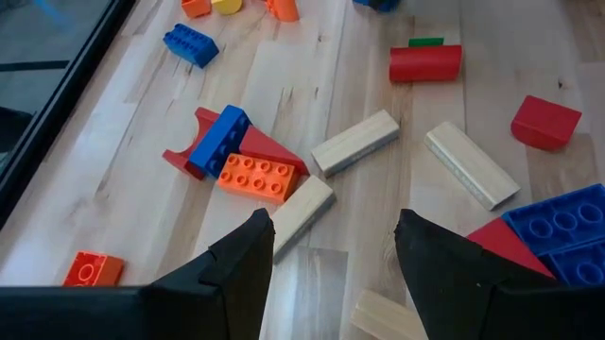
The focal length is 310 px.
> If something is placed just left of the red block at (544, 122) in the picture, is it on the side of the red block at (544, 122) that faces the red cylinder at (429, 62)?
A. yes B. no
A
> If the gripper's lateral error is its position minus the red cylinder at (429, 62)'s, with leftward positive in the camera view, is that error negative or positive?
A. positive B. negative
A
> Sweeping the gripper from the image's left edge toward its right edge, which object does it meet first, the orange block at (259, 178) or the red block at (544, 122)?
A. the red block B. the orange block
B
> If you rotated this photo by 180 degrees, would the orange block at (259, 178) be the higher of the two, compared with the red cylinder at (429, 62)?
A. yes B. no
A
